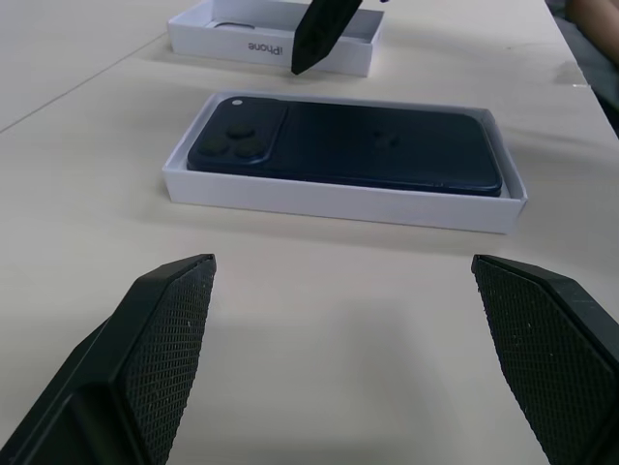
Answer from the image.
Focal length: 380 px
the white box at x=338, y=200 z-depth: 180mm
pixel x=335, y=332 z-depth: 137mm
pixel x=566, y=294 z-depth: 71mm
